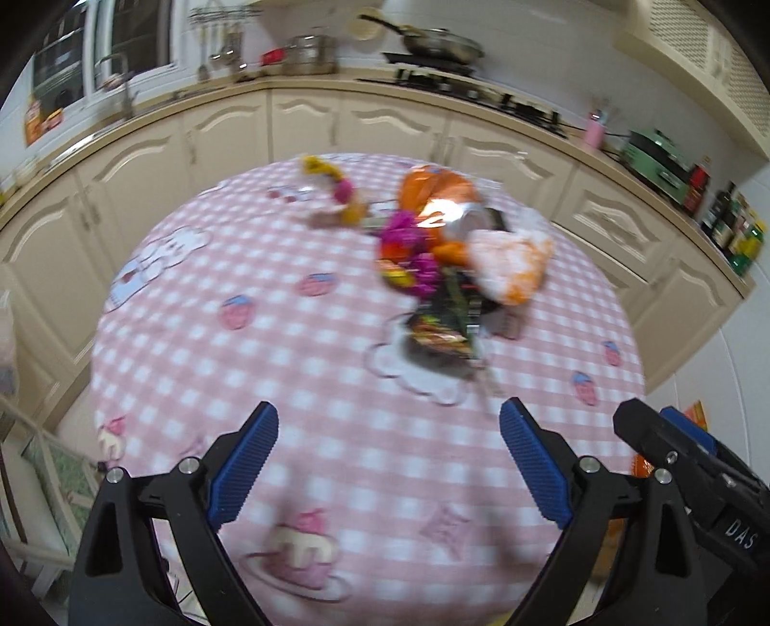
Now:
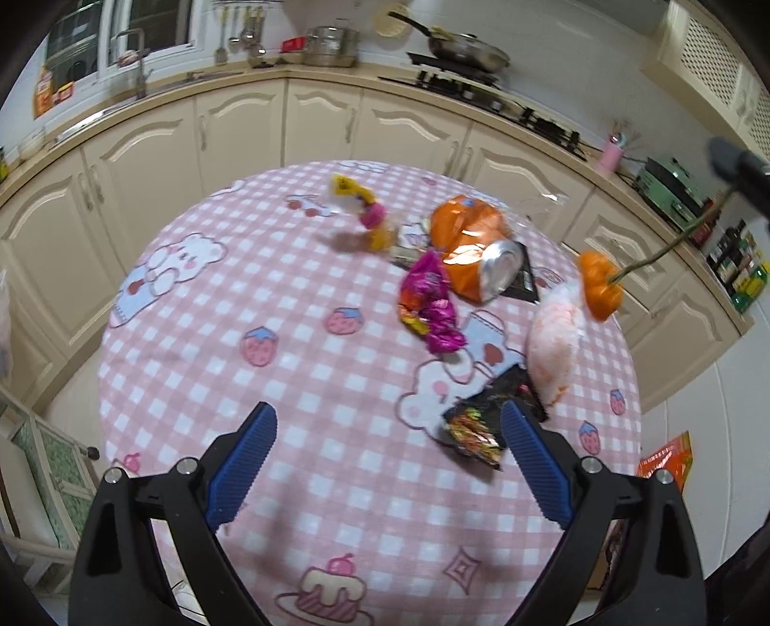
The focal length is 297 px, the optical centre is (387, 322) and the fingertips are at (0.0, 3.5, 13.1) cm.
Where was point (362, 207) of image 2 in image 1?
[331, 183]
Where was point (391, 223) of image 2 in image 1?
[362, 197]
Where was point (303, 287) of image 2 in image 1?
[280, 260]
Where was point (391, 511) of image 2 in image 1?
[363, 461]
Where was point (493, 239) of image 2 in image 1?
[462, 203]
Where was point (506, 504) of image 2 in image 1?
[493, 456]
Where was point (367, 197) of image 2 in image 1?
[336, 174]
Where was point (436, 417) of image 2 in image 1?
[410, 366]
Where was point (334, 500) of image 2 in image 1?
[303, 450]
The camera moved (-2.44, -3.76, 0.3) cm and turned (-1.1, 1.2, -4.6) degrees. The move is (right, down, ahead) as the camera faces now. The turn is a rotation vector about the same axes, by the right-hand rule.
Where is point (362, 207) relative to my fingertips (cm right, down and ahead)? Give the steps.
Same point in image 1: (331, 183)
Lens distortion: too large to triangulate
Estimated depth ≈ 24.9 cm
Right of the camera ≈ -2.3 cm
Down from the camera ≈ -10.2 cm
Offset = (right, down, depth) − fingertips = (-2.3, -10.2, 24.9) − (0.0, 3.5, 13.1) = (-2.3, -13.7, 11.8) cm
If I closed now, would that point be between the fingertips? no
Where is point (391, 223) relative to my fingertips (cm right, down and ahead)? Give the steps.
Same point in image 1: (362, 197)
Lens distortion: too large to triangulate
Estimated depth ≈ 26.9 cm
Right of the camera ≈ 0.4 cm
Down from the camera ≈ -9.4 cm
Offset = (right, down, depth) − fingertips = (0.4, -9.4, 26.9) − (0.0, 3.5, 13.1) = (0.4, -12.9, 13.8) cm
If I closed now, would that point be between the fingertips? no
